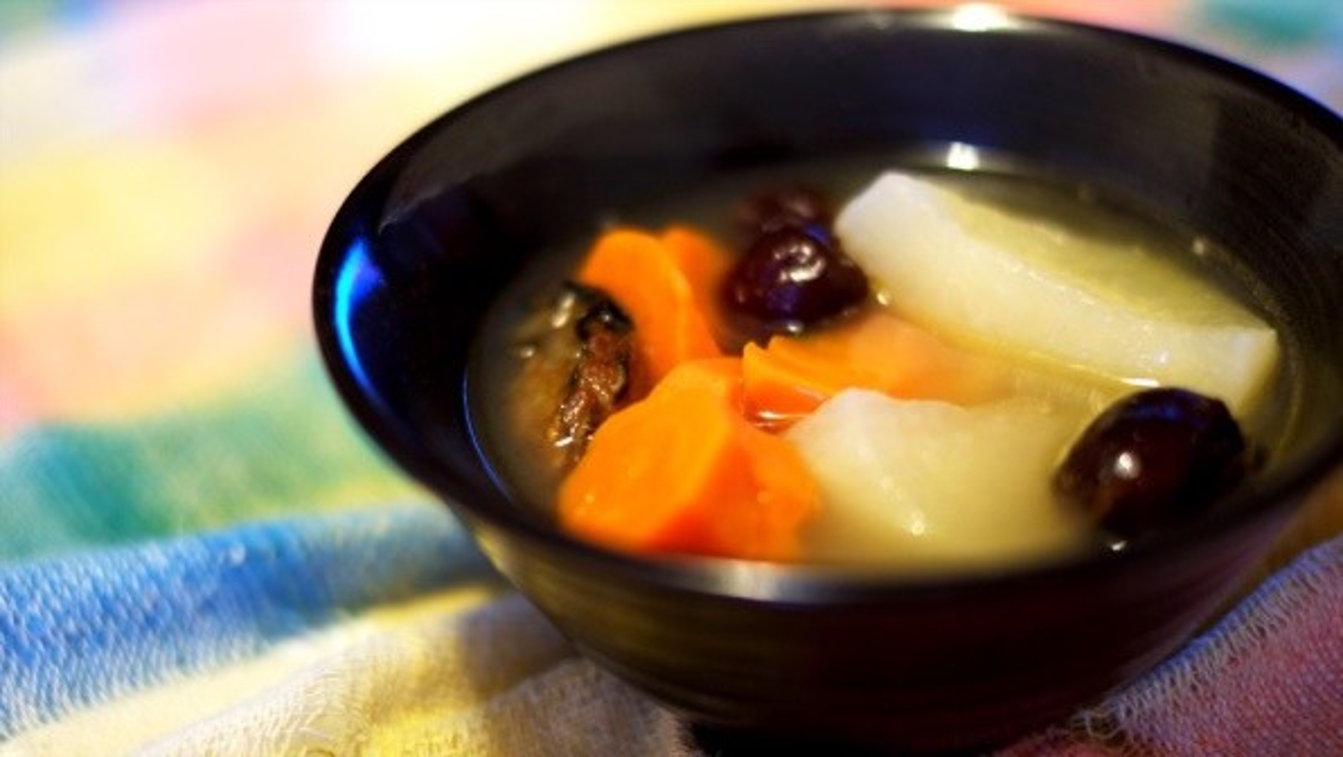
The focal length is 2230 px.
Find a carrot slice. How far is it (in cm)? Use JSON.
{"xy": [864, 368], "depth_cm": 26.1}
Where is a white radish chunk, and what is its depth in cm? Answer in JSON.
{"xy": [1053, 291], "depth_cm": 26.6}
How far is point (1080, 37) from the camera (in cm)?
29.1
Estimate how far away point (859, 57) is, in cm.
30.4
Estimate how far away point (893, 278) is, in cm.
27.7
